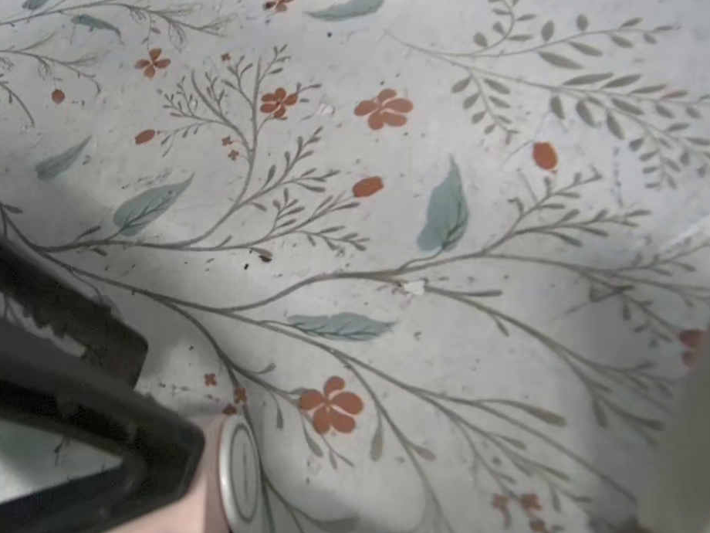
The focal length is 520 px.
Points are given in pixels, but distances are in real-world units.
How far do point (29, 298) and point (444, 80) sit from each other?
14.9 cm

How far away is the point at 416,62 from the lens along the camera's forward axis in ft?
0.653

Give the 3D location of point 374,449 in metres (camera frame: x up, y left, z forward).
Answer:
(-0.044, -0.004, 0.140)

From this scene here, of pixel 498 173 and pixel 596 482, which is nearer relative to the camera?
pixel 596 482

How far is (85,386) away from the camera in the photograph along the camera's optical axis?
2.76 inches

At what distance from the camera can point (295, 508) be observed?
0.431 ft

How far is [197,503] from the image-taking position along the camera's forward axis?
96 mm

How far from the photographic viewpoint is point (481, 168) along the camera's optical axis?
179 millimetres

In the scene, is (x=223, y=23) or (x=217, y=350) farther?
(x=223, y=23)

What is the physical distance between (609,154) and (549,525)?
0.099 meters

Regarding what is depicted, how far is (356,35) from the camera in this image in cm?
20.6

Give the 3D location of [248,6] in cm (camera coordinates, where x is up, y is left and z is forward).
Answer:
(9.8, 4.4, 21.5)

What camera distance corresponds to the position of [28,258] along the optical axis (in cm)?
10.3

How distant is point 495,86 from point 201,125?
3.79 inches

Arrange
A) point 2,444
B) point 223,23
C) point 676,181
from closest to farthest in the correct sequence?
point 2,444 → point 676,181 → point 223,23

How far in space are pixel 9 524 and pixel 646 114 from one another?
0.635 feet

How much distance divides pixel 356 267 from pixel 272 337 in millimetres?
32

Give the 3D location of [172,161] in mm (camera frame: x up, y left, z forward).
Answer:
(36, 65, 180)

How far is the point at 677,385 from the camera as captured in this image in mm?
152

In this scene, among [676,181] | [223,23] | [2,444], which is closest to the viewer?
[2,444]

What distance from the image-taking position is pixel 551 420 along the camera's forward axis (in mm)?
146

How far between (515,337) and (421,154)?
0.060m

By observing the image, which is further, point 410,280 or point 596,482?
point 410,280
